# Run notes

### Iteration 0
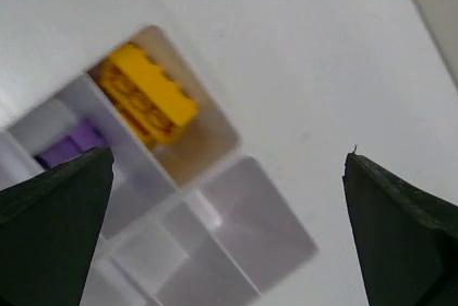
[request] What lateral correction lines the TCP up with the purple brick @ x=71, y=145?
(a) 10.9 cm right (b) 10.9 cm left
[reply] b
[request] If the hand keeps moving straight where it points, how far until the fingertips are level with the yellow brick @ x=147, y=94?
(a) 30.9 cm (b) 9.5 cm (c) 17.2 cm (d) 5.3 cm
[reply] b
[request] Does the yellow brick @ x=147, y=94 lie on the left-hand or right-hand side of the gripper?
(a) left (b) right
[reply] a

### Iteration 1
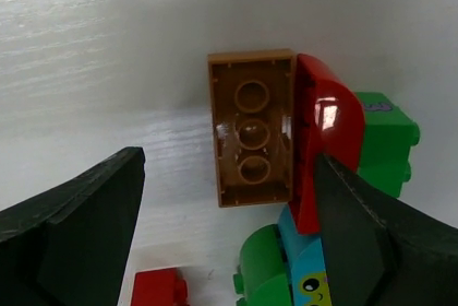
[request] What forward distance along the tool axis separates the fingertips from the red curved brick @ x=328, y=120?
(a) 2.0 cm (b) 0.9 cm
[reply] b
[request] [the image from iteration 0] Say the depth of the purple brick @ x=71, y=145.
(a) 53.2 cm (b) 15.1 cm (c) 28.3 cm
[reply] c
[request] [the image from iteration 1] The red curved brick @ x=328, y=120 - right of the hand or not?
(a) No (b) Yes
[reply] b
